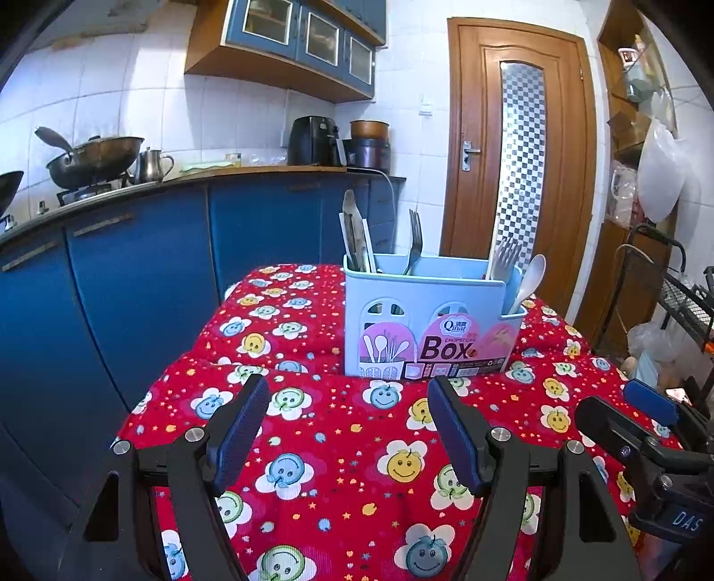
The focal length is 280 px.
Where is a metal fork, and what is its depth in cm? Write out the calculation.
Location: (417, 242)
Edges: (412, 267), (417, 212)
Size in pixels = sqrt((417 - 412)**2 + (267 - 212)**2) = 55 px
Physical size ~ 5.5 cm
Distance from the camera = focal length * physical size / size in pixels = 280 * 5.5 / 55 = 28.0 cm
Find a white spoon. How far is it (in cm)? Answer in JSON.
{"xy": [536, 269], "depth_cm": 25.4}
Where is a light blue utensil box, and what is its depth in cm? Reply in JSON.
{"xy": [440, 319], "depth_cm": 23.3}
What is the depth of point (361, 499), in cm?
15.0
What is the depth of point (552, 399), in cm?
22.0
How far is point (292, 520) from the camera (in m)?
0.133
